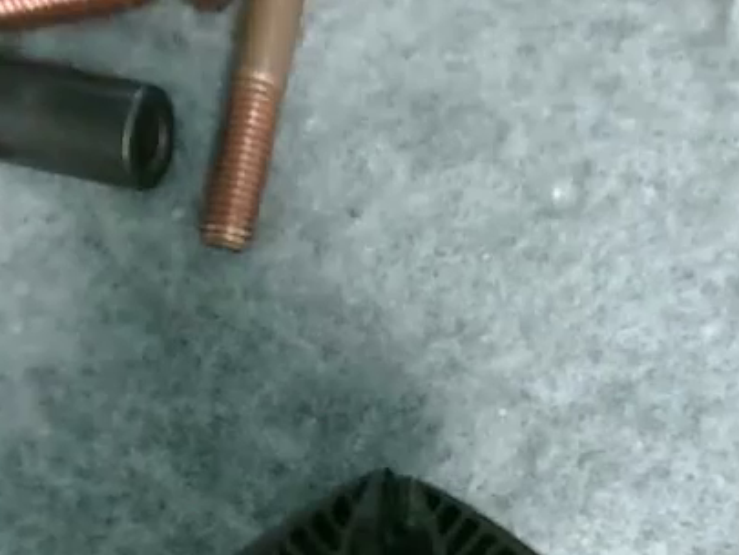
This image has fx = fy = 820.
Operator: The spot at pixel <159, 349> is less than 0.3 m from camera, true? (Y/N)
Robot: Y
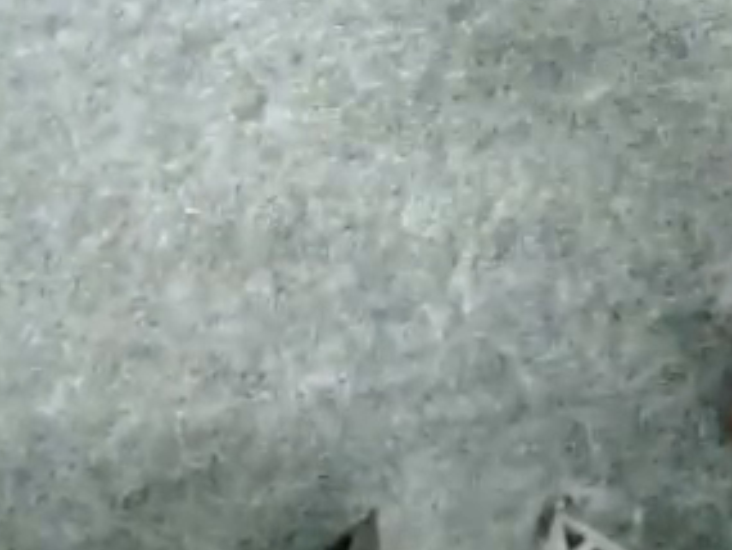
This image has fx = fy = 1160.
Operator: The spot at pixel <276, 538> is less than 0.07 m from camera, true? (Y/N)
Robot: N
